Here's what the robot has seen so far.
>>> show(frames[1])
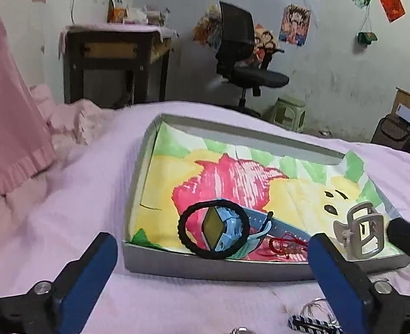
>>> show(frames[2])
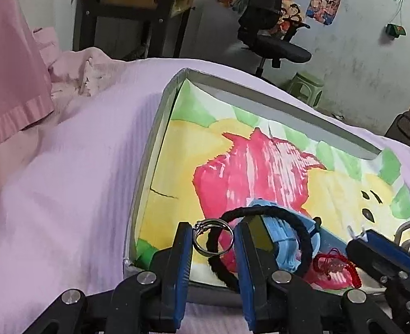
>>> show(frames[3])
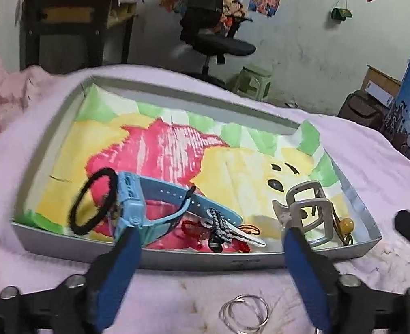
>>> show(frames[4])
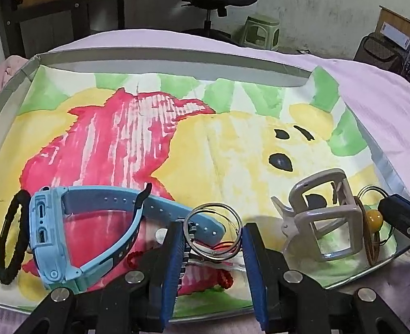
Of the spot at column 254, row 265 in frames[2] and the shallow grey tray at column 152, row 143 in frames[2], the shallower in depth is the spot at column 254, row 265 in frames[2].
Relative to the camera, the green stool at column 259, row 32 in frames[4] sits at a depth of 173cm.
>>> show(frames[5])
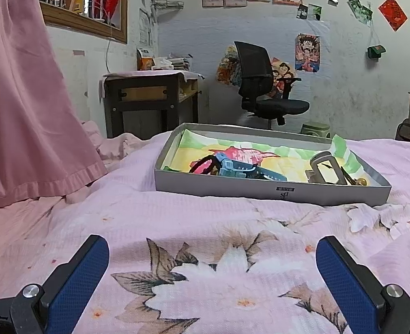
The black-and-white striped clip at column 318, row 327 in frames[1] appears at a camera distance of 15cm.
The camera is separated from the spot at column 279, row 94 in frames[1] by 216cm.
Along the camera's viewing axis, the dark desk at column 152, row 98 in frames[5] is 116cm out.
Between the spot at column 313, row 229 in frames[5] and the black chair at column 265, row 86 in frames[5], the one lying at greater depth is the black chair at column 265, row 86 in frames[5].
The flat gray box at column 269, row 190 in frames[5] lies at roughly 30cm from the camera.
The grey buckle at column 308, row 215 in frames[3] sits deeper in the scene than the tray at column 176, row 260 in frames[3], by 12cm.
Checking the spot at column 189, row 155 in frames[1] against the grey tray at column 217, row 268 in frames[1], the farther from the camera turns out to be the spot at column 189, row 155 in frames[1].
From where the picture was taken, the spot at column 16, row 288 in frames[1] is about 13cm away.
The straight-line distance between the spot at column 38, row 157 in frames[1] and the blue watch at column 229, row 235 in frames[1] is 47cm.
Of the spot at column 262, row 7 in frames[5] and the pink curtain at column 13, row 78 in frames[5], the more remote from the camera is the spot at column 262, row 7 in frames[5].
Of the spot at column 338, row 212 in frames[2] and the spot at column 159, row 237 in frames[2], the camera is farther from the spot at column 338, row 212 in frames[2].
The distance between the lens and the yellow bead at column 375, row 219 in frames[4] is 15cm.
